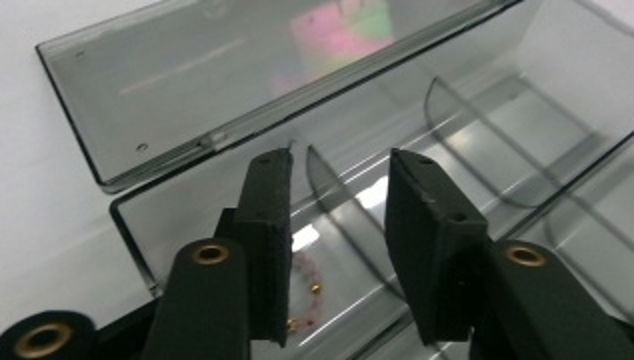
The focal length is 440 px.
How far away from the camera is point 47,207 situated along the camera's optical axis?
0.529ft

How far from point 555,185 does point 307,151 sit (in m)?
0.101

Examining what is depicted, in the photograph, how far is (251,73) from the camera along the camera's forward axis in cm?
19.8

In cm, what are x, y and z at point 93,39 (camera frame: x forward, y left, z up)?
(20.5, 11.0, 6.9)

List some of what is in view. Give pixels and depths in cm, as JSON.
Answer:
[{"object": "lid", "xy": [259, 69], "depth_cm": 20.0}, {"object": "box", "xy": [579, 69], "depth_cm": 18.0}]

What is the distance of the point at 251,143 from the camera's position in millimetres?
128

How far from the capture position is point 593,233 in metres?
0.166

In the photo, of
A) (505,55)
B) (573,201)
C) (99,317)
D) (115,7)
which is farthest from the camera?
(115,7)

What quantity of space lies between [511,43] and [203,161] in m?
0.146

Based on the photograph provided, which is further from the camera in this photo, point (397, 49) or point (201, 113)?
point (201, 113)

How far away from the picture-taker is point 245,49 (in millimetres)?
206

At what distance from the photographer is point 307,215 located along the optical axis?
16.1 centimetres

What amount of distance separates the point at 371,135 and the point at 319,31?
7.4 cm

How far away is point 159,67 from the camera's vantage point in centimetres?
19.8

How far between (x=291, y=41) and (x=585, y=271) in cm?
15.7

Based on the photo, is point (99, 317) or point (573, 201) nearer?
point (99, 317)

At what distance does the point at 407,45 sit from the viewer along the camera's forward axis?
0.150 meters

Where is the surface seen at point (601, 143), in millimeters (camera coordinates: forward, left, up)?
(186, -120, 16)
